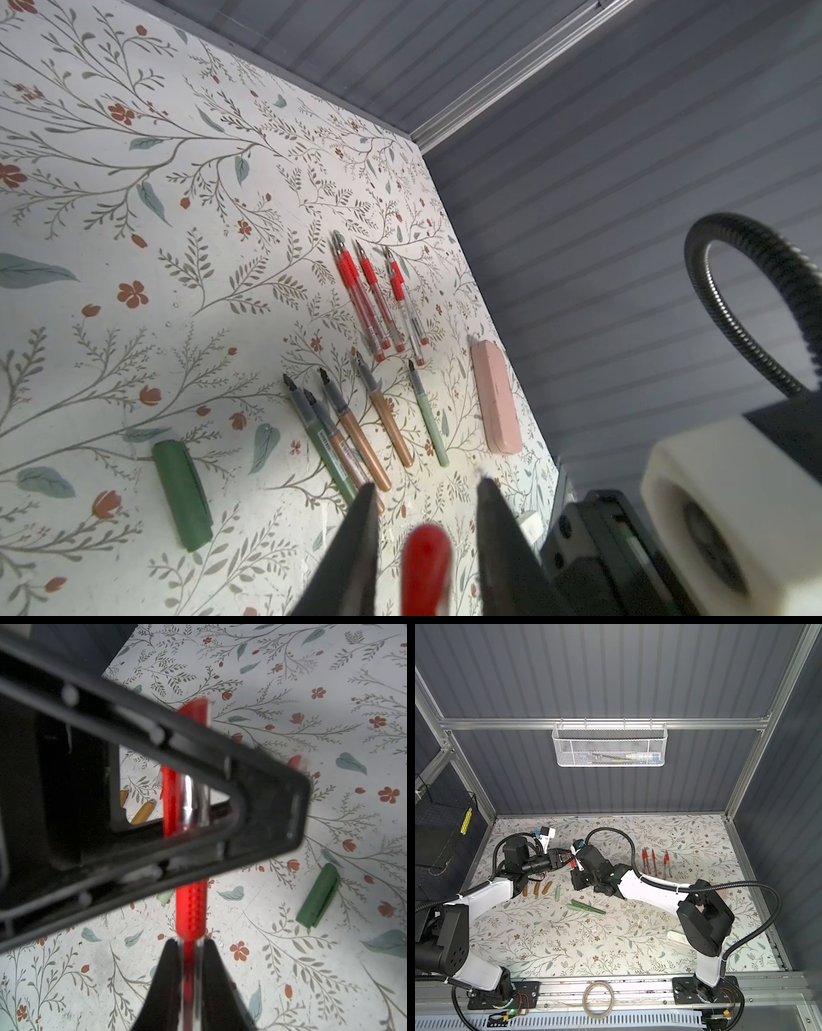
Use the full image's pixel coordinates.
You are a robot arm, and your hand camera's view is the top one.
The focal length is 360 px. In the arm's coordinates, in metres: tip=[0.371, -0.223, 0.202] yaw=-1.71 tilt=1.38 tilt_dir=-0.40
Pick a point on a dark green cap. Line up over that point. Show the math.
Dark green cap: at (182, 493)
Spot straight below the gripper: (120, 578)
Gap right in the image ≈ 0.008 m
Gap up in the image ≈ 0.036 m
Image right, in the arm's axes = (cos(yaw), sin(yaw)) = (cos(-1.71), sin(-1.71)) = (-0.139, -0.990)
Image up, in the arm's axes = (-sin(yaw), cos(yaw)) = (0.990, -0.139)
Move = gap right · image right + gap up · image up = 0.008 · (-0.139, -0.990) + 0.036 · (0.990, -0.139) = (0.035, -0.013) m
Goal = tip + move = (0.371, -0.223) + (0.035, -0.013) = (0.406, -0.236) m
Length of the move = √(0.035² + (-0.013)²) = 0.037 m
Lined up before the move (within 0.02 m)? 0.037 ≥ 0.02, so no
